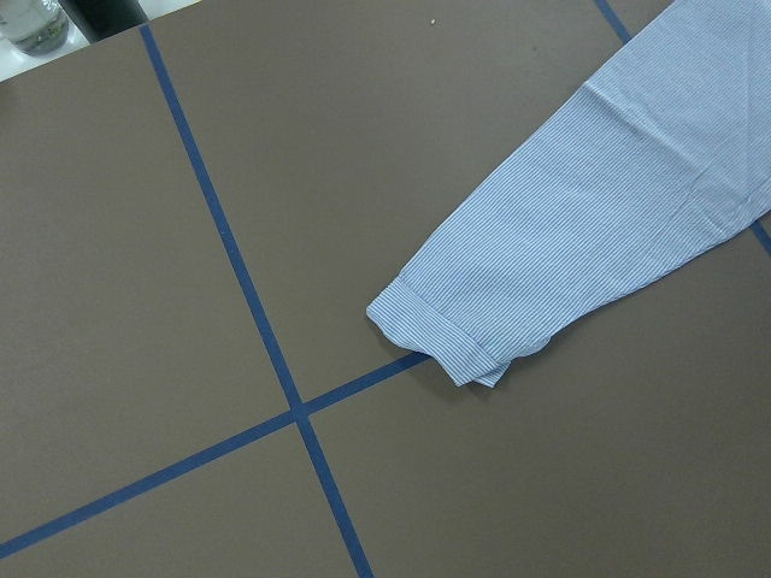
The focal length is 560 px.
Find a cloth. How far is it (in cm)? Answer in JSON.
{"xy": [648, 169], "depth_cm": 47.7}
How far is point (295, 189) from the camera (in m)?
0.485
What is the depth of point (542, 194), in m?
0.474
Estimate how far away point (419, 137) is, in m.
0.494
